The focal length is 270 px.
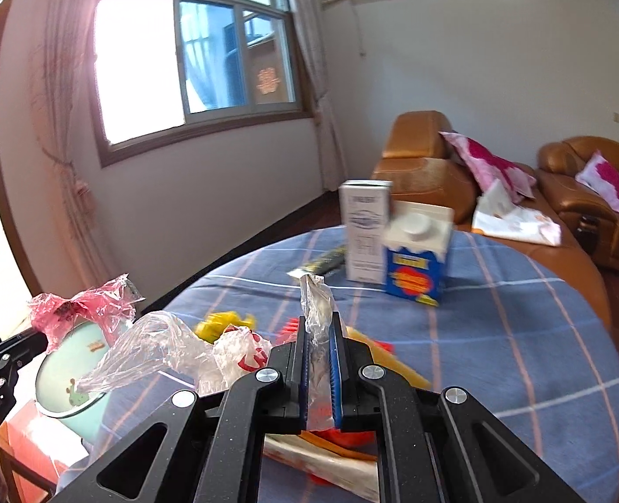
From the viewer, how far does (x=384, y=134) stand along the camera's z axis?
234.2 centimetres

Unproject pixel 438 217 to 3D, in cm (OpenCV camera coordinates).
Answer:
(14.5, -3.8, 27.8)

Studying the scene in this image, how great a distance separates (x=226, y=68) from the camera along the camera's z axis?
4.965 ft

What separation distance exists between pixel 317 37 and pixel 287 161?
4.157ft

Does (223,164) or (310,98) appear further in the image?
(310,98)

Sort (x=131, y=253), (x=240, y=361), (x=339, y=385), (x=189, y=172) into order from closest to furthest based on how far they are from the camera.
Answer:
(x=339, y=385) → (x=240, y=361) → (x=131, y=253) → (x=189, y=172)

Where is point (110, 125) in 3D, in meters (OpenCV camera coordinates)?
(-0.982, -0.621, 0.951)

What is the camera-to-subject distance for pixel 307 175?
2.362m

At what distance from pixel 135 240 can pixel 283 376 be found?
4.521 ft

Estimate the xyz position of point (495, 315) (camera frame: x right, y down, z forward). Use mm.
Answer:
(213, 73, 251)

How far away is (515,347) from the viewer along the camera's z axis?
204mm

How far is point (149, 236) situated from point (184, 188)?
1.095 feet

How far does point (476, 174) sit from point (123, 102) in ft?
5.937

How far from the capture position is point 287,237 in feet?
6.877

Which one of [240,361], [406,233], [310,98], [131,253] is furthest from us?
[310,98]

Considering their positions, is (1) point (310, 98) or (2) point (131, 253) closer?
(2) point (131, 253)

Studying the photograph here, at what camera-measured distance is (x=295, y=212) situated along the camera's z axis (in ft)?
7.505

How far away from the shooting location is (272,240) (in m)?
2.059

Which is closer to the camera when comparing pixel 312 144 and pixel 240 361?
pixel 240 361

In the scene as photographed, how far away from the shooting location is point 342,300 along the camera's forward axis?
1.087 feet

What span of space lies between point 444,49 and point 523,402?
103.76 inches

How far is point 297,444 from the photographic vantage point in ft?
0.495

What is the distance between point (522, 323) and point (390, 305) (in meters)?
0.165
